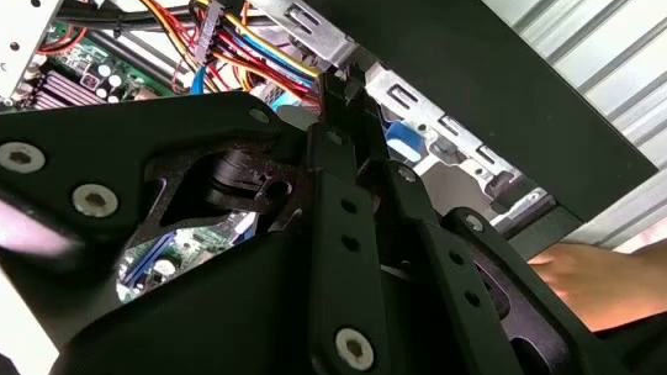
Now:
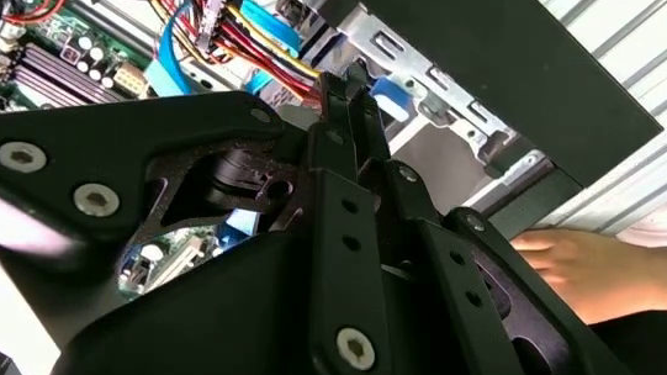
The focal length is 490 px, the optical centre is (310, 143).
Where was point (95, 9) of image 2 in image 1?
[117, 40]
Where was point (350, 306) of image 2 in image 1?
on the gripper
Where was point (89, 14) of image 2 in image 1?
[109, 43]
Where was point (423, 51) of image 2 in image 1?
[436, 101]
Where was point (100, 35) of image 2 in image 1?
[118, 62]
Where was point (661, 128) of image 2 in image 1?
[655, 169]
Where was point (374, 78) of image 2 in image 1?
[388, 122]
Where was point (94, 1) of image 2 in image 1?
[116, 35]
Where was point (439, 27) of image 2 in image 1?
[451, 81]
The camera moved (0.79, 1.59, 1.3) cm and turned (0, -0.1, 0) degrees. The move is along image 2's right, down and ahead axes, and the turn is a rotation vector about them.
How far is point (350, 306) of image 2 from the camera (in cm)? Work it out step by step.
In image 1: it moves with the camera, so can't triangulate
Depth by eye ≈ 7.0 cm
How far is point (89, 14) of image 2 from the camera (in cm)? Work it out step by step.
In image 1: (109, 43)
Lens distortion: small
Corrected for the turn = (109, 43) rotated by (0, 0.1, 0) degrees = (110, 43)
Parallax in y = 43 − 14 = 29 px
Pixels from centre = 43 − 143 = -100 px
Depth = (focal length × move down − pixels from centre × move ahead) / parallax = (490 × 1.59 − (-100) × 1.3) / 29 = (779.1 − (-130)) / 29 = 909.1 / 29 = 31.3 cm
